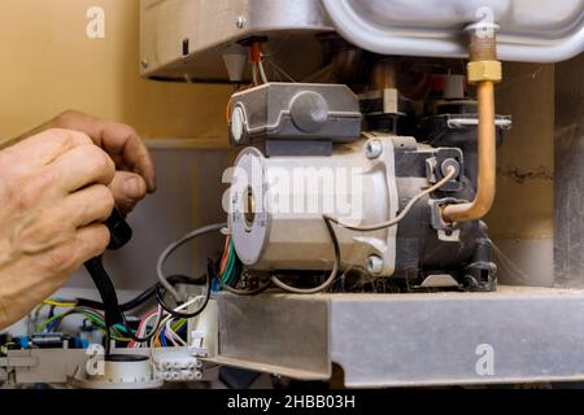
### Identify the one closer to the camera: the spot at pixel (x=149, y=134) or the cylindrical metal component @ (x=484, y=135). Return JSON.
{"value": "cylindrical metal component @ (x=484, y=135)"}

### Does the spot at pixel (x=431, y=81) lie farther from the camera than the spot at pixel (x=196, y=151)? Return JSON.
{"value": false}

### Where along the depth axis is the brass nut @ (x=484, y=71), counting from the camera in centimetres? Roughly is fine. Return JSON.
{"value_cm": 113}

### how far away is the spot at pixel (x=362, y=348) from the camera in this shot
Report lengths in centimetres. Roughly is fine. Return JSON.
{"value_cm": 108}

